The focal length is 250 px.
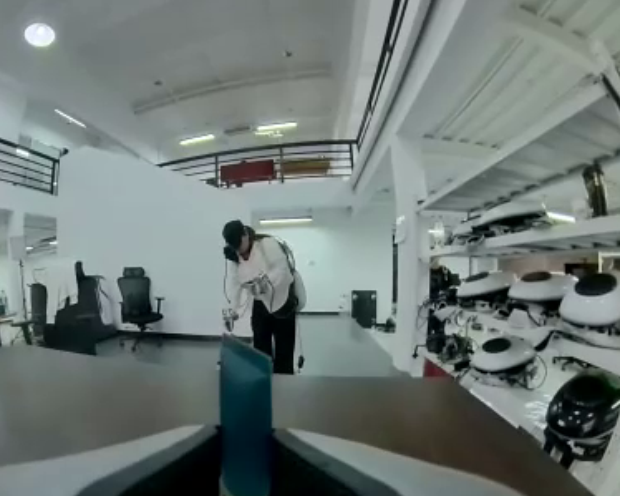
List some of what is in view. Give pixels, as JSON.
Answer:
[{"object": "slim teal bottle", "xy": [246, 433]}]

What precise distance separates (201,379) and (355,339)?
3596 mm

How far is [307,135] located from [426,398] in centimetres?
840.1

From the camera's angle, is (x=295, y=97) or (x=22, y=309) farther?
(x=295, y=97)

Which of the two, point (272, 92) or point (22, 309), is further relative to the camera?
point (272, 92)

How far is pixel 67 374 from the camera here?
0.303 metres

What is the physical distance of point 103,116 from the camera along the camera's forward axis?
4.847 m

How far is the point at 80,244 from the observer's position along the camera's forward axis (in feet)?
10.314

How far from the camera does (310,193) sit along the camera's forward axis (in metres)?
4.941

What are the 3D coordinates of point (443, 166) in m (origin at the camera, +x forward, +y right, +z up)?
(3.603, 1.917, 1.201)

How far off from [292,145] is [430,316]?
4.185m

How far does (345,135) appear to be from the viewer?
22.048 ft

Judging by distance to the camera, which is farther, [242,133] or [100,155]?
[242,133]

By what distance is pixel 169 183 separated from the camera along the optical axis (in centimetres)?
340.9

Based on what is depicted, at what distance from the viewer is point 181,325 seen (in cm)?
315.4

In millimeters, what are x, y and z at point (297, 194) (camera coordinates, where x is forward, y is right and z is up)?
(4926, -220, 1022)

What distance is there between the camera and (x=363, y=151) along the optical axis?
11.692 feet

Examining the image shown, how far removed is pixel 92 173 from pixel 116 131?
3.027 m
